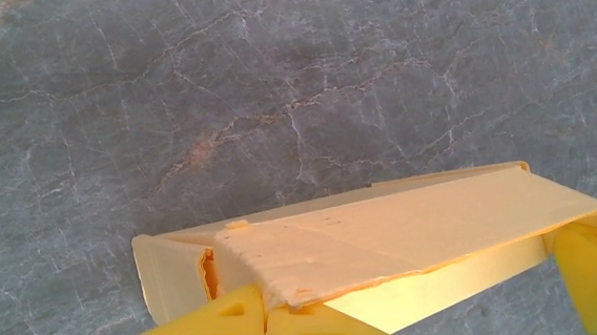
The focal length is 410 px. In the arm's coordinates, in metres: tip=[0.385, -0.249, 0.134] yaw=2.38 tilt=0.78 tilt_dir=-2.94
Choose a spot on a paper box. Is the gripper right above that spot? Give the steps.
Paper box: pixel (393, 251)
Where the gripper would land: (180, 281)
Error right in the image: about 0.039 m
Error up in the image: about 0.011 m
Image right, in the arm's axes = (cos(yaw), sin(yaw)) = (cos(2.38), sin(2.38)) = (-0.724, 0.690)
Image up, in the arm's axes = (-sin(yaw), cos(yaw)) = (-0.690, -0.724)
Move = error right * image right + error up * image up = 0.039 * (-0.724, 0.690) + 0.011 * (-0.690, -0.724) = (-0.036, 0.019) m
Goal = tip + move = (0.385, -0.249) + (-0.036, 0.019) = (0.349, -0.230) m
Distance to move = sqrt((-0.036)^2 + 0.019^2) = 0.041 m
Lined up (within 0.02 m)? 0.041 >= 0.02, so no
